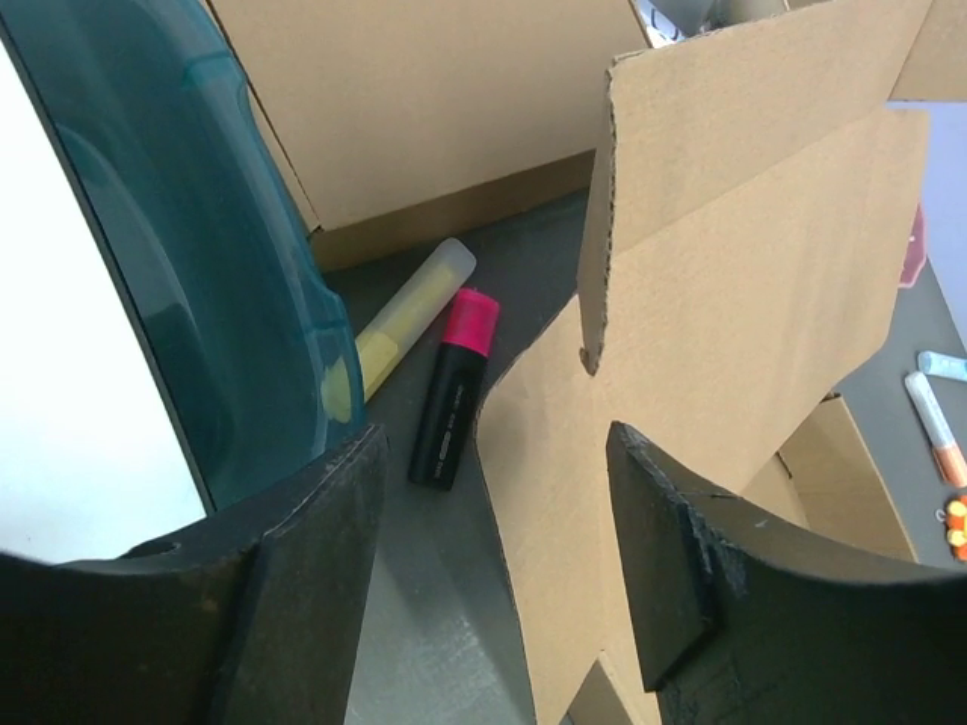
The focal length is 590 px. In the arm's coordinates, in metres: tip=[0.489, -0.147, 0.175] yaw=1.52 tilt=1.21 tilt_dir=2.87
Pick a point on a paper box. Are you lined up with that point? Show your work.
Paper box: pixel (753, 177)
Where the gripper would land if lowered straight down: (492, 440)
Gap right in the image ≈ 0.109 m
Gap up in the image ≈ 0.106 m
Image right, in the arm's axes = (cos(yaw), sin(yaw)) = (cos(1.52), sin(1.52)) = (0.051, 0.999)
Image up, in the arm's axes = (-sin(yaw), cos(yaw)) = (-0.999, 0.051)
Move = gap right × image right + gap up × image up = 0.109 × (0.051, 0.999) + 0.106 × (-0.999, 0.051) = (-0.100, 0.114) m
Target = tip + move = (0.489, -0.147) + (-0.100, 0.114) = (0.389, -0.033) m
Length of the move = √((-0.100)² + 0.114²) = 0.152 m
Lined up (within 0.02 m)? 0.152 ≥ 0.02, so no
